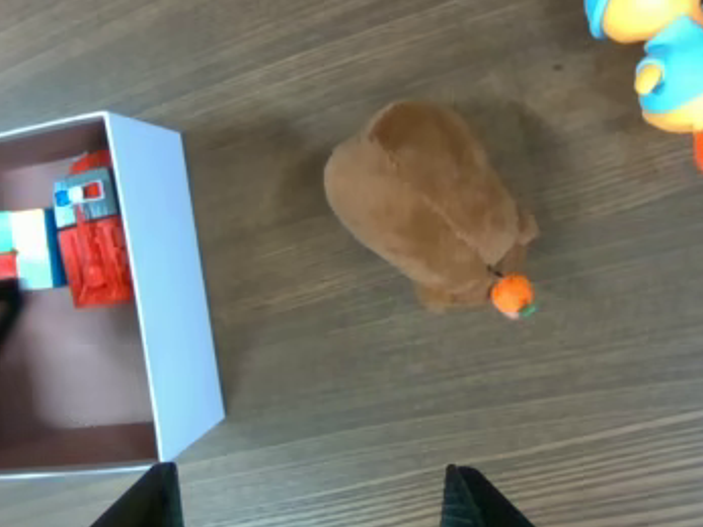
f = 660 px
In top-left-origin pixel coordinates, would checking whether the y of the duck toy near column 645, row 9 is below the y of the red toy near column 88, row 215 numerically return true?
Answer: Yes.
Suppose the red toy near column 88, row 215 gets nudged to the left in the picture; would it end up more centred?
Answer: No.
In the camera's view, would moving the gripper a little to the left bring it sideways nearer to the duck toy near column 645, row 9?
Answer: No.
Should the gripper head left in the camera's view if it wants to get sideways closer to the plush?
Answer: No.
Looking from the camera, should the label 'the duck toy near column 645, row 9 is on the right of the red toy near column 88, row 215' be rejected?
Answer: No.
